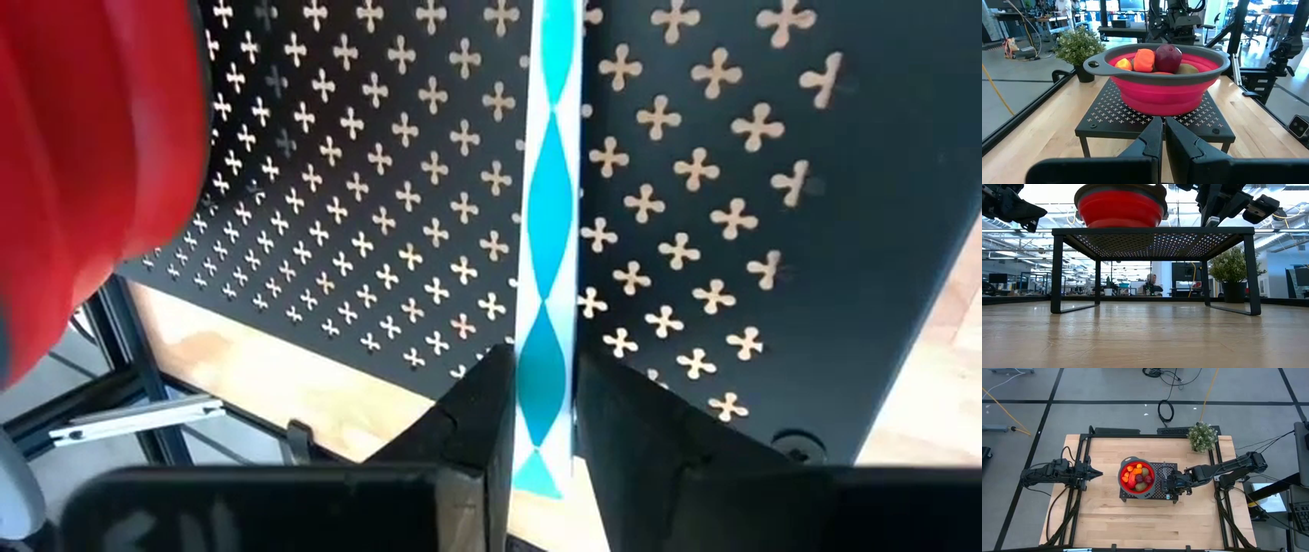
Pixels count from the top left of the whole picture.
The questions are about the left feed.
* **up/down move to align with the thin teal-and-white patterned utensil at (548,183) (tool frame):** Up by 4.0cm
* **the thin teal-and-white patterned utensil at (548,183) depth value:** 9.1cm
